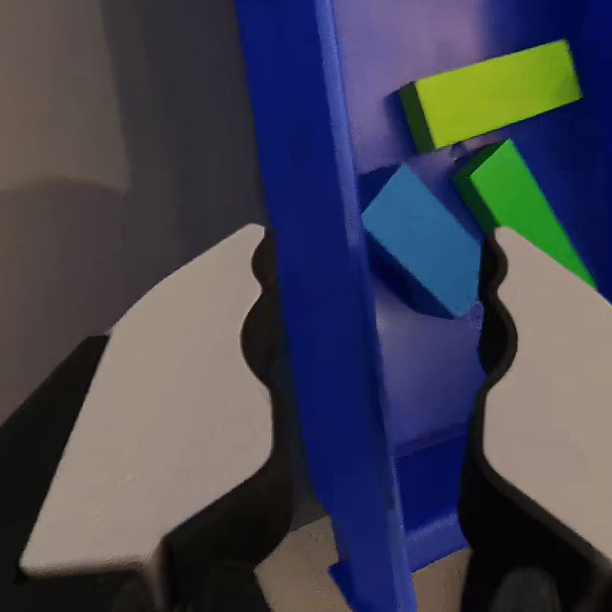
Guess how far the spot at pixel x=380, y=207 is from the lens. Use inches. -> 8.2
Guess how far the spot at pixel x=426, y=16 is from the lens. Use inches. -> 9.6
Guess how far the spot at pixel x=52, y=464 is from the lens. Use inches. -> 3.1
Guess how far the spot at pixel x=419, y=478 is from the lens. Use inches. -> 9.3
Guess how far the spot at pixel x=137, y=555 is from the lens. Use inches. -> 2.6
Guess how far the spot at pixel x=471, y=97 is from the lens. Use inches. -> 9.3
